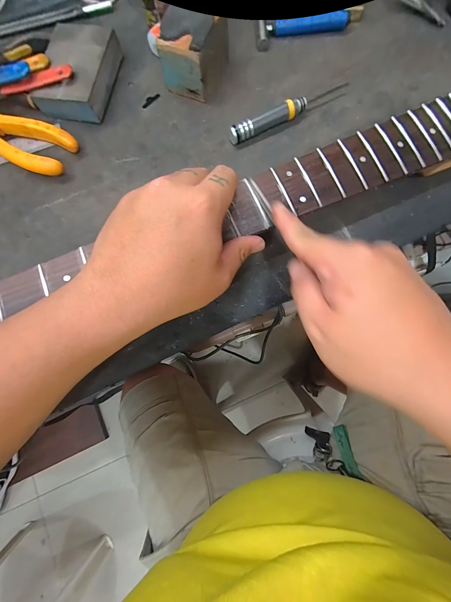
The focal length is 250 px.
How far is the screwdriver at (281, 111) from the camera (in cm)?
27.0
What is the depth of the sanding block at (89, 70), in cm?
27.8
